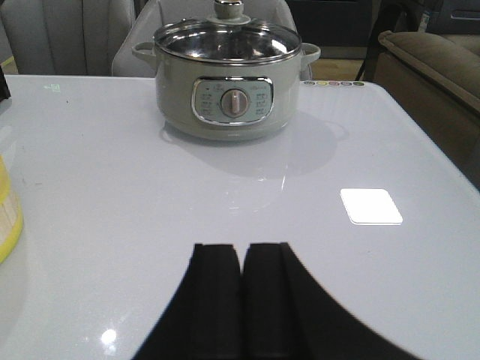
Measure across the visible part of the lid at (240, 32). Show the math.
Real size: about 23.1 cm
Edge pixels: (159, 28), (297, 35)
Size in the image = sqrt((297 - 159)^2 + (35 - 28)^2) = 138 px
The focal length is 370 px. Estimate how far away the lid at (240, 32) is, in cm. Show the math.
Depth = focal length * real size / size in the image = 370 * 23.1 / 138 = 61.9 cm
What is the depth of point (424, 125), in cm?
129.8
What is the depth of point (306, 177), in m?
0.54
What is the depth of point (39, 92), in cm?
74.4
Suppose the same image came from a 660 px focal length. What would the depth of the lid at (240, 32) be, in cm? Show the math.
Depth = focal length * real size / size in the image = 660 * 23.1 / 138 = 110.5 cm
